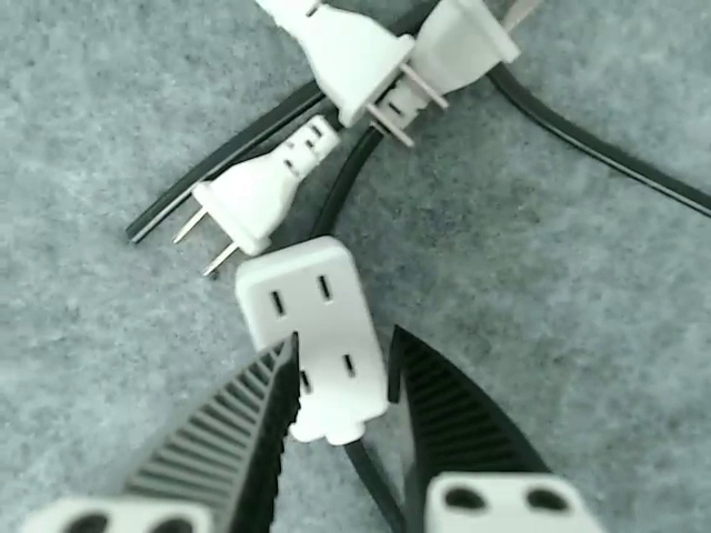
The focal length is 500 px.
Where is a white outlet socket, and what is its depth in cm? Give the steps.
Location: (312, 333)
Edge pixels: (285, 249), (349, 442)
Apparent span = sqrt((349 - 285)^2 + (442 - 249)^2) = 203 px
Actual span: about 5.1 cm
Distance from the camera = focal length * actual span / apparent span = 500 * 5.1 / 203 = 12.6 cm
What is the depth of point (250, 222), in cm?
13.1
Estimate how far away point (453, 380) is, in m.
0.105
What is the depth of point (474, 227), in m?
0.145
